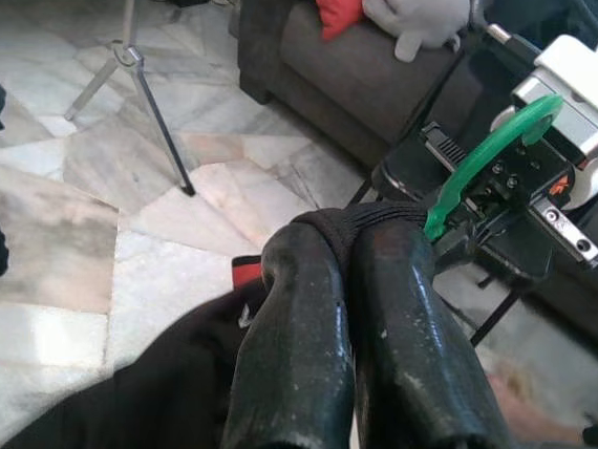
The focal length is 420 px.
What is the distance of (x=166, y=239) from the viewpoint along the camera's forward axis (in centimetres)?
100.8

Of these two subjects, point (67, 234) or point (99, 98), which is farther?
point (99, 98)

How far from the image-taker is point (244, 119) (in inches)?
55.30

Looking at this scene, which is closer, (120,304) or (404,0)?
(120,304)

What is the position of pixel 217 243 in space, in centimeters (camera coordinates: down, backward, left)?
(4.9, -104.4, 19.9)

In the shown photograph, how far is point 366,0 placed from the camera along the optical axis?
112.5 cm

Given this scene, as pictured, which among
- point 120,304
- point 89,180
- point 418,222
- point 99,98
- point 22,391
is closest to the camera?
point 418,222

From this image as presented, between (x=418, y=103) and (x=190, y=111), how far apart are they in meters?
0.72

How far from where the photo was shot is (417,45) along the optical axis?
3.674 ft

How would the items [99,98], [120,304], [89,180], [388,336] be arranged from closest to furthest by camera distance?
1. [388,336]
2. [120,304]
3. [89,180]
4. [99,98]

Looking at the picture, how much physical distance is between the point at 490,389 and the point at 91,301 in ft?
3.04

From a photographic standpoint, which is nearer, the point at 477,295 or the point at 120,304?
the point at 120,304

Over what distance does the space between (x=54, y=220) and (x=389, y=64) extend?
3.023 ft

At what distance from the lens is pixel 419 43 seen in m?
1.12

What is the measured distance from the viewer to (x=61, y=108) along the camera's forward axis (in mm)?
1196

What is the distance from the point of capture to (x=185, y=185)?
1099mm

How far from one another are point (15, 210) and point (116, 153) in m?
0.29

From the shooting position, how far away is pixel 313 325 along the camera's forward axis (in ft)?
0.20

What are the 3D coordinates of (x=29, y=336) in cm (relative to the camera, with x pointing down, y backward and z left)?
(20.8, -78.6, 49.9)

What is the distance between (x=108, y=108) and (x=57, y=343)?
2.422 feet

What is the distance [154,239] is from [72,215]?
0.631ft

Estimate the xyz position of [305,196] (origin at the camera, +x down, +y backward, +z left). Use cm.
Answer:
(-8.1, -125.1, -2.2)

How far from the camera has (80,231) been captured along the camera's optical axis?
957 millimetres
